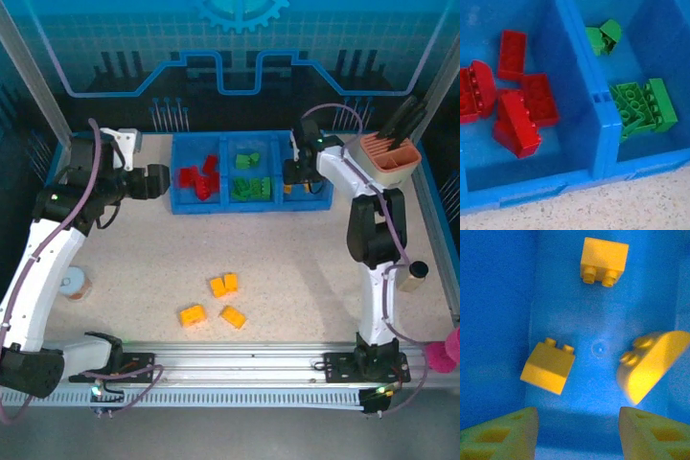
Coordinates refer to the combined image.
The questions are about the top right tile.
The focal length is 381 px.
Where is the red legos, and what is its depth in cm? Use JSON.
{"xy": [517, 123], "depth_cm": 39.3}
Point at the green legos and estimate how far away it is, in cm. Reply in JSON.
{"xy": [639, 102], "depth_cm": 49.3}
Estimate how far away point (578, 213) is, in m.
0.432
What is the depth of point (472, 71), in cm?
44.8
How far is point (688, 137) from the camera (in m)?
0.466
